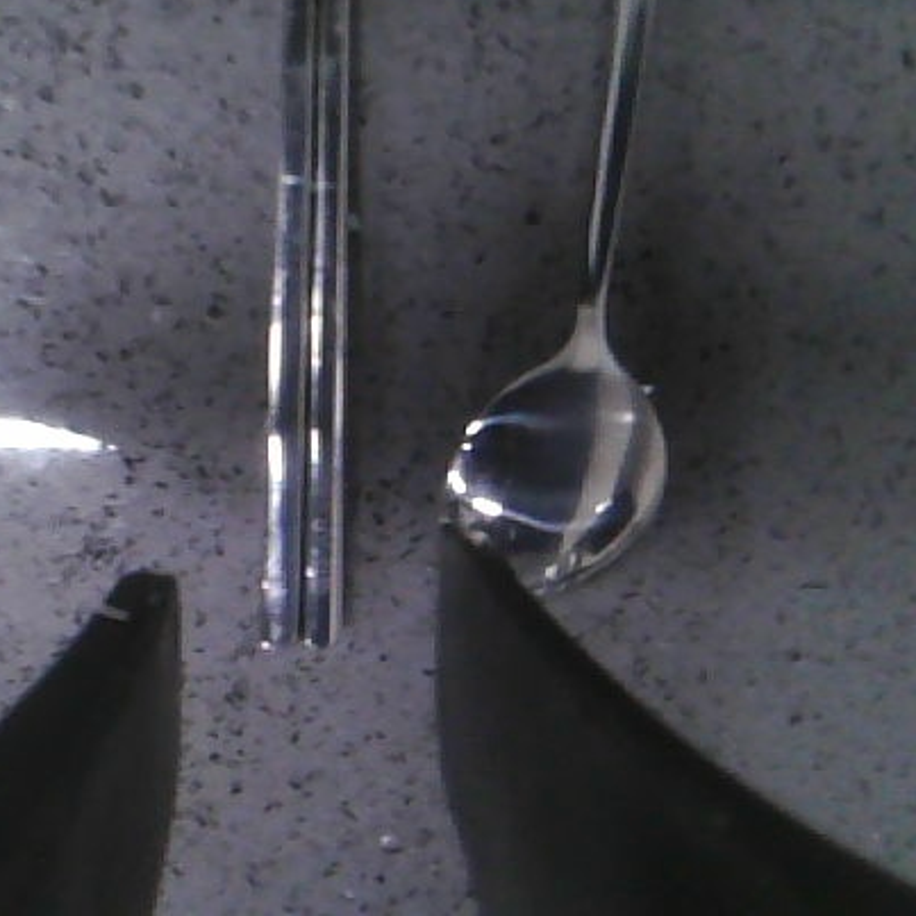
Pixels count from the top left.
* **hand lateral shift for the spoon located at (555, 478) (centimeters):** 4.2 right
